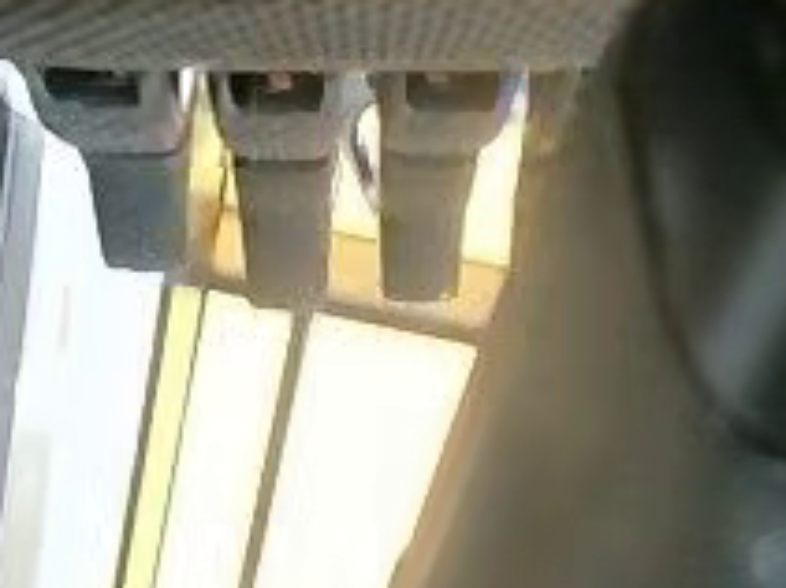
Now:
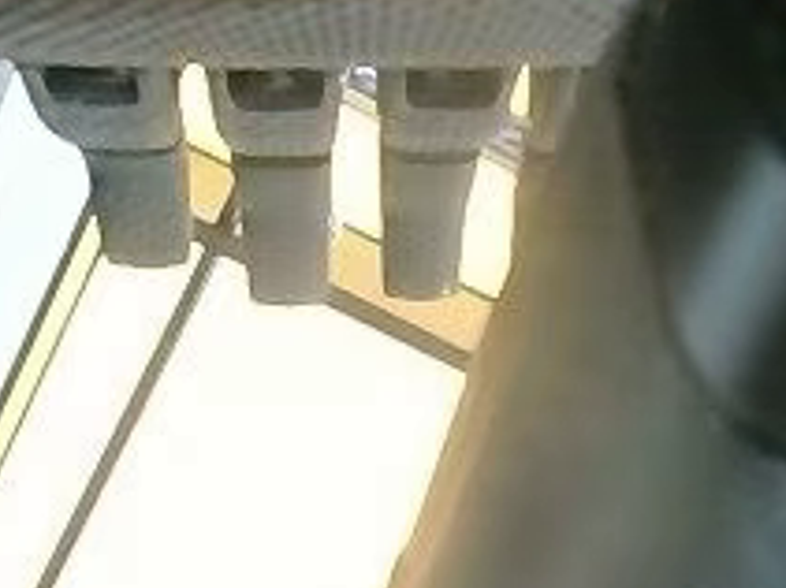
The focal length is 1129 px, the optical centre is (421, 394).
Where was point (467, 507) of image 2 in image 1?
on the gripper
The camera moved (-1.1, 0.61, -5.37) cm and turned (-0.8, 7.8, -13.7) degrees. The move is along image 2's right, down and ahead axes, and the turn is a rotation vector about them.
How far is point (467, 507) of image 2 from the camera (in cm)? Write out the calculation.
Match in image 1: it moves with the camera, so can't triangulate
Depth: about 5.8 cm
